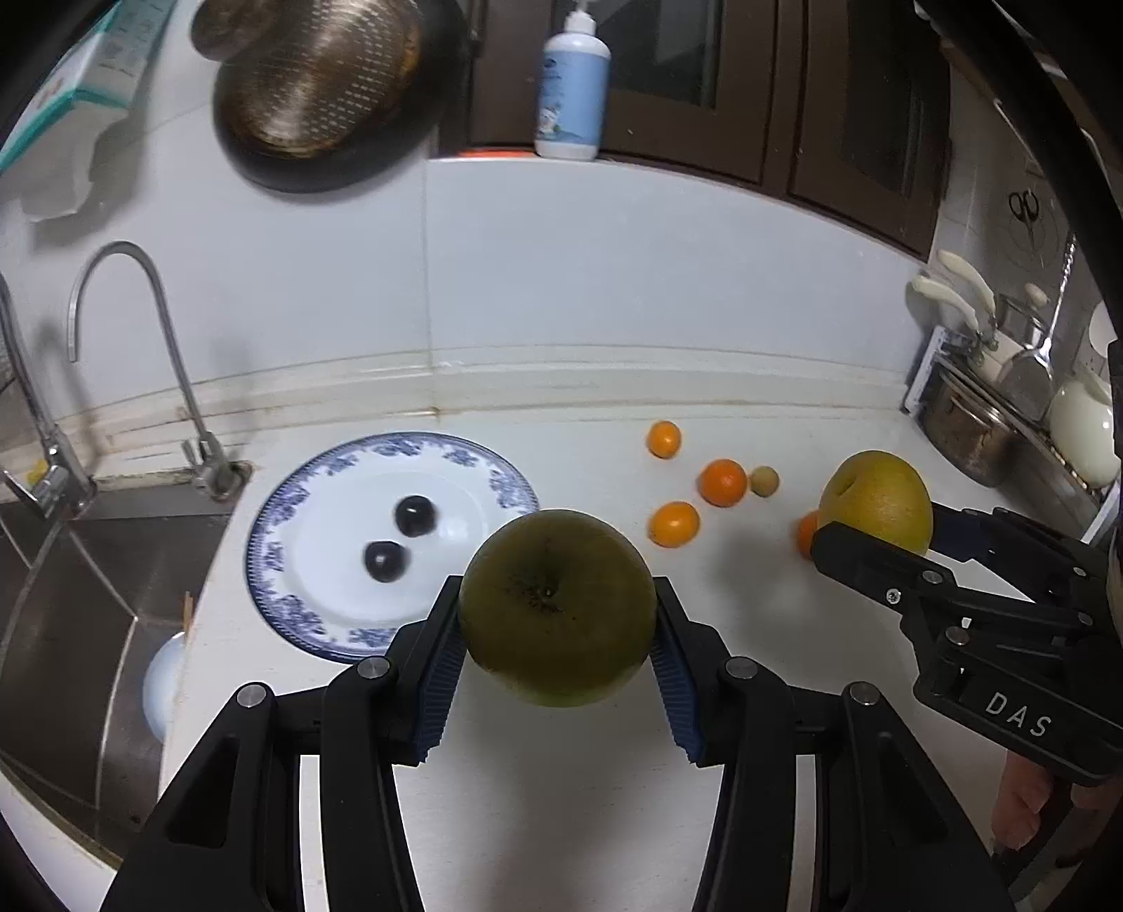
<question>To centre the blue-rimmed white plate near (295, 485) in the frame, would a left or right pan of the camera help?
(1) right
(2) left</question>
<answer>(2) left</answer>
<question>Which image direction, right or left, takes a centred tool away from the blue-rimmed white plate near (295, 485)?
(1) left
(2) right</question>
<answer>(2) right</answer>
